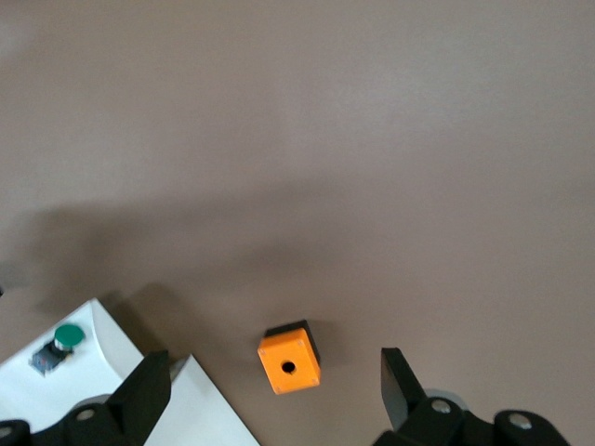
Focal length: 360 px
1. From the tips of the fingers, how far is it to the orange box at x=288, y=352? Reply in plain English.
I'd put it at 388 millimetres.
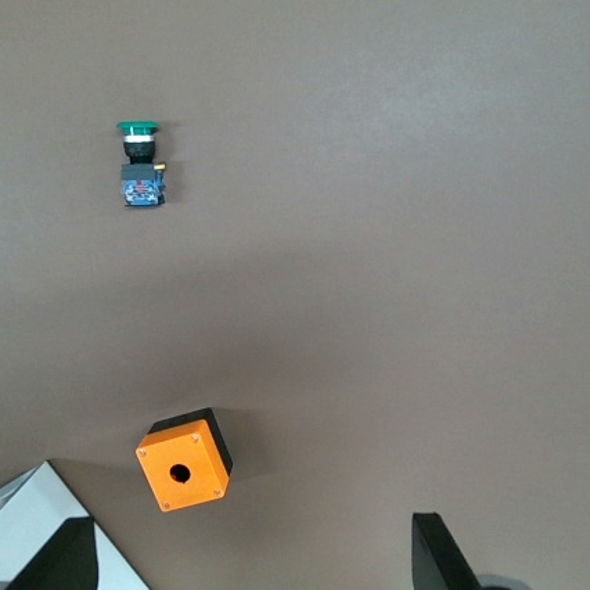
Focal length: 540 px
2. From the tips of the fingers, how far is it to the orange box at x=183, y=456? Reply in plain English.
I'd put it at 401 millimetres.
